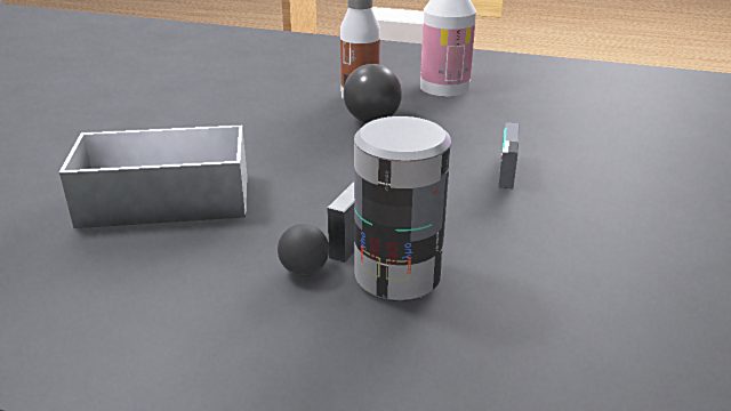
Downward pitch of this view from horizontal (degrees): 31
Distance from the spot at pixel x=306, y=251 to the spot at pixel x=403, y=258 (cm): 7.6
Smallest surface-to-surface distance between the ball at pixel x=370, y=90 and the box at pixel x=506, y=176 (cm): 12.9
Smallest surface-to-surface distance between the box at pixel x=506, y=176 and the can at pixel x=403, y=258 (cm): 14.3
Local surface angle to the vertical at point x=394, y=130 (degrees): 90
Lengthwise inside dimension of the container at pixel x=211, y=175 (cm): 14.0
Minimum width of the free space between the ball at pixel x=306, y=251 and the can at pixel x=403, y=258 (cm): 2.0
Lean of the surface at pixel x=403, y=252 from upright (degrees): 0
